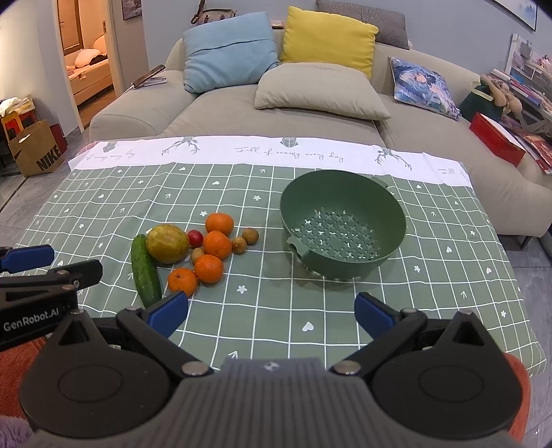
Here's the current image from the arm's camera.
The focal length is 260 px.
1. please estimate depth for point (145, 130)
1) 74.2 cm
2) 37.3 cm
1) 74.2 cm
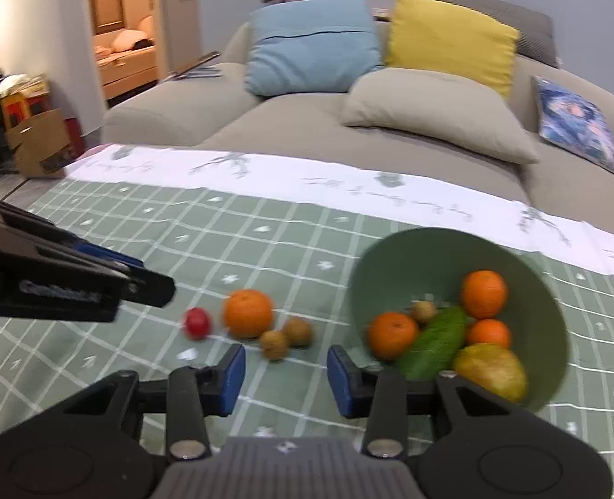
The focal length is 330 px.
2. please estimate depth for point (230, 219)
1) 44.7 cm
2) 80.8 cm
1) 44.7 cm
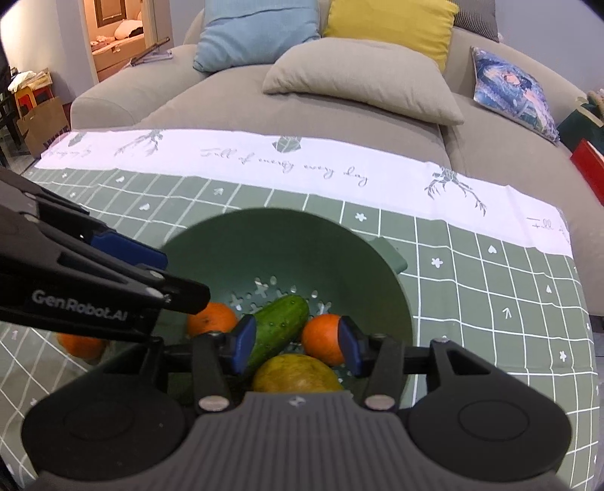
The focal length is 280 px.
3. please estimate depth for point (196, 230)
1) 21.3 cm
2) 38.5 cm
1) 21.3 cm
